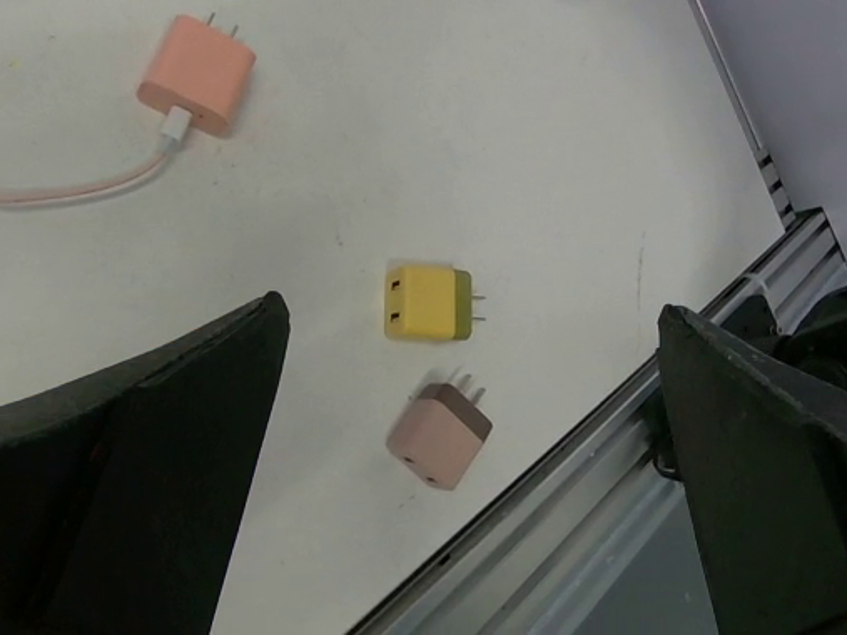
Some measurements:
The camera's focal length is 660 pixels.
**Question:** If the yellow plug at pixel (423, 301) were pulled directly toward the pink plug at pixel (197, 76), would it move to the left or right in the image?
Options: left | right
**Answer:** left

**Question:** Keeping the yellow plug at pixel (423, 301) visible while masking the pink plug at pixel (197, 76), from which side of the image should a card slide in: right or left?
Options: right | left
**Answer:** left

